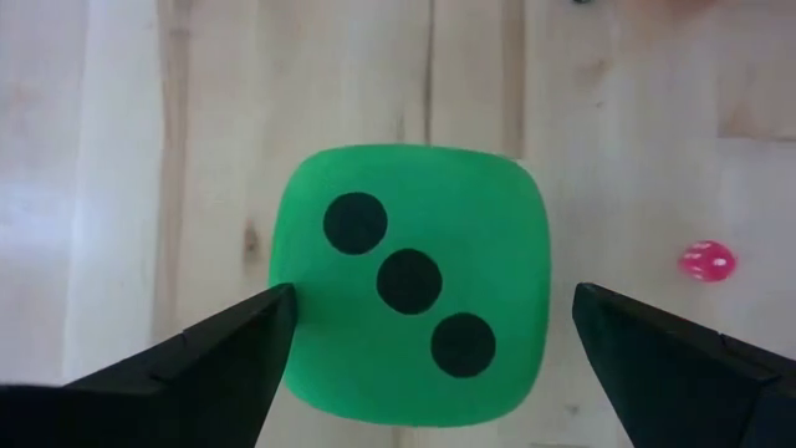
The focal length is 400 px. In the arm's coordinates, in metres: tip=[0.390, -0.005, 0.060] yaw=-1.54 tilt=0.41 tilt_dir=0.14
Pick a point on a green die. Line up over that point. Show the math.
Green die: pixel (411, 254)
Spot straight below the gripper: (438, 297)
Gap right in the image ≈ -0.008 m
Gap up in the image ≈ 0.012 m
Image right, in the arm's axes = (cos(yaw), sin(yaw)) = (cos(-1.54), sin(-1.54)) = (0.031, -1.000)
Image up, in the arm's axes = (-sin(yaw), cos(yaw)) = (1.000, 0.031)
Move = gap right * image right + gap up * image up = -0.008 * (0.031, -1.000) + 0.012 * (1.000, 0.031) = (0.012, 0.008) m
Target = tip + move = (0.390, -0.005) + (0.012, 0.008) = (0.402, 0.003) m
Distance to move = sqrt(0.012^2 + 0.008^2) = 0.014 m
Already lined up (within 0.02 m)? 0.014 < 0.02, so yes
